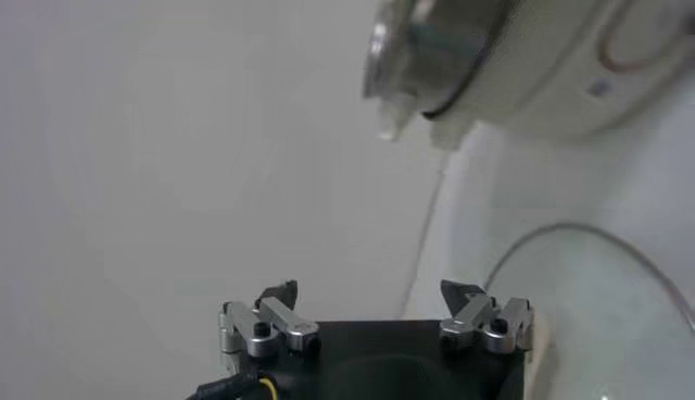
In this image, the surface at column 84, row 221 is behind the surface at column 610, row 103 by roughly 15.5 inches.
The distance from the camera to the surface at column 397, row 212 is 28.9 inches.
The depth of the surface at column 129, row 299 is 28.4 inches.
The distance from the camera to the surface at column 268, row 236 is 28.4 inches.
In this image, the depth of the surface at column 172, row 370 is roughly 29.8 inches.
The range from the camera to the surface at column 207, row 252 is 28.3 inches.
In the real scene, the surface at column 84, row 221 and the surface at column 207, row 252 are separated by 9.4 inches, point to point.
